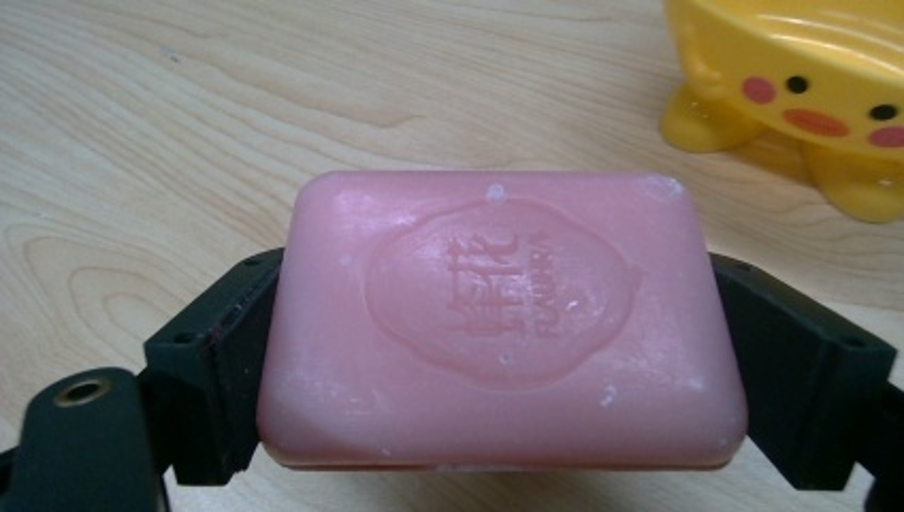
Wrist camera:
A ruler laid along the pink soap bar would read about 0.072 m.
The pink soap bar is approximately 0.048 m in width.
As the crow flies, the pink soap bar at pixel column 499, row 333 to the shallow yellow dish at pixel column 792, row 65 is 0.117 m.
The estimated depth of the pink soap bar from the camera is 0.070 m.
